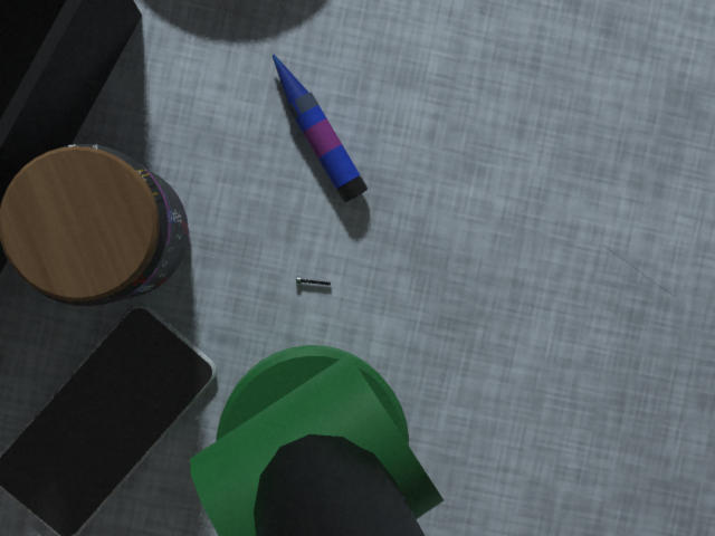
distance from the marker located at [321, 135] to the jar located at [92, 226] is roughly 7.0 inches
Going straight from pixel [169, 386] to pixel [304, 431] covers 6.7 inches.
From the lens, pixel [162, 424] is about 23.8 inches away.
